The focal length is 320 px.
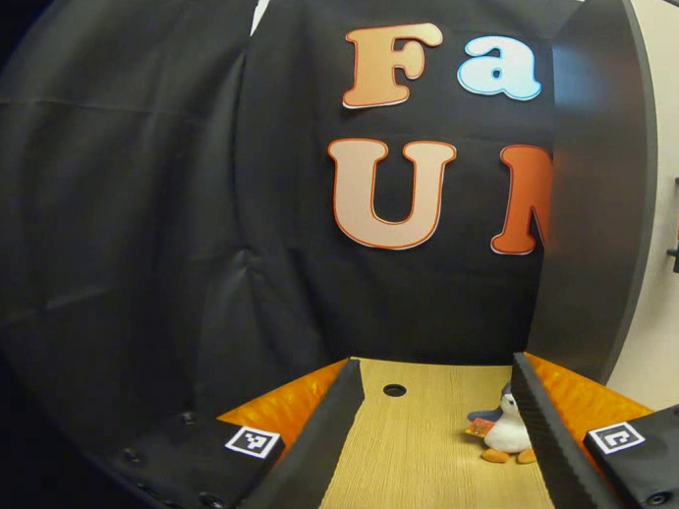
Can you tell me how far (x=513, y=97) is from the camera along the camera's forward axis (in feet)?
2.123

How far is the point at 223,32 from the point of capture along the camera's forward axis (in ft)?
2.214

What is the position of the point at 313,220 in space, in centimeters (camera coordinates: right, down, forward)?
(-7.5, -10.7, 89.0)

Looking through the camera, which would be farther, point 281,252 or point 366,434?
point 281,252

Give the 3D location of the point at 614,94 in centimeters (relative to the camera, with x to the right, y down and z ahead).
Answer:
(36.4, -25.1, 25.1)

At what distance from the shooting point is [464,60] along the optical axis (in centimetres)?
66.5

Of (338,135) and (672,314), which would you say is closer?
(672,314)

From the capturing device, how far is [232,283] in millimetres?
843

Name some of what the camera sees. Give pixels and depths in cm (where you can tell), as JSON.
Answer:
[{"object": "cabinet", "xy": [601, 197], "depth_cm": 32.7}, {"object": "table", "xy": [415, 481]}, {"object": "small plush penguin", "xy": [509, 431], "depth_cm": 41.7}]

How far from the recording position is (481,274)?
75.5 cm

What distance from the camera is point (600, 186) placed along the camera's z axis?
1.079 feet

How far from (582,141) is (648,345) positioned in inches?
15.77

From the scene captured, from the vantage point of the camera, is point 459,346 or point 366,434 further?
point 459,346

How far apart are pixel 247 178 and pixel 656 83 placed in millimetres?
923

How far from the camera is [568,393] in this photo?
0.296 ft

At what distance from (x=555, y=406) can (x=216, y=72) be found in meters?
0.998

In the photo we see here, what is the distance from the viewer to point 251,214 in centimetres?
86.4

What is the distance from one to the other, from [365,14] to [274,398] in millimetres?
1091
